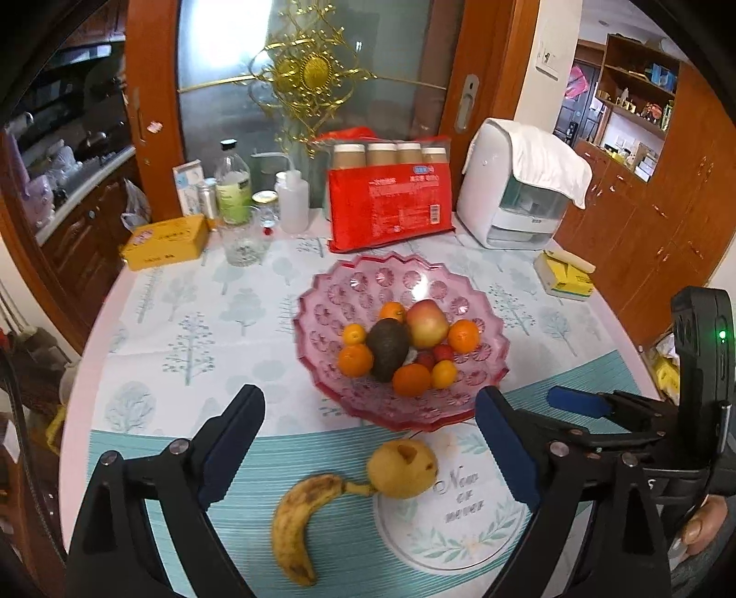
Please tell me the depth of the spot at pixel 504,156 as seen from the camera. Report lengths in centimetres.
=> 43.6 cm from the camera.
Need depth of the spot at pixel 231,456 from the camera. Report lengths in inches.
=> The depth is 3.1 in.
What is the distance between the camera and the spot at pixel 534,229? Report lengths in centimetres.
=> That's 55.4 cm.
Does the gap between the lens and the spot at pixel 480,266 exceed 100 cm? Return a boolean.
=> False
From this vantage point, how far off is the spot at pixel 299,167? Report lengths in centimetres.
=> Estimated at 60.2 cm.
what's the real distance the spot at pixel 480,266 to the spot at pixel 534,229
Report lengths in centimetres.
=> My estimate is 17.7 cm.
